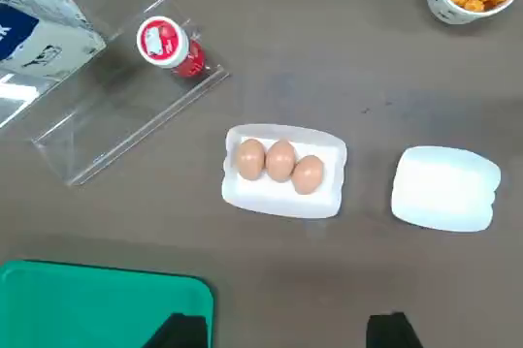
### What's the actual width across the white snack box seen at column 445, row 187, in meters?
Looks like 0.153 m.

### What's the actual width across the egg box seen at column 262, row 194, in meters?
Looks like 0.178 m.

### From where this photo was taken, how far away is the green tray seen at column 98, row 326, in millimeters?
I'd estimate 603 mm.

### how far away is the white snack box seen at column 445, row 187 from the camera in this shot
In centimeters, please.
Roughly 55.3 cm.

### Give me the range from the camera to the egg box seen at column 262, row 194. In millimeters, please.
554 mm.

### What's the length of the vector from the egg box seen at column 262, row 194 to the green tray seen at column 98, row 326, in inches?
I'd say 13.8 in.

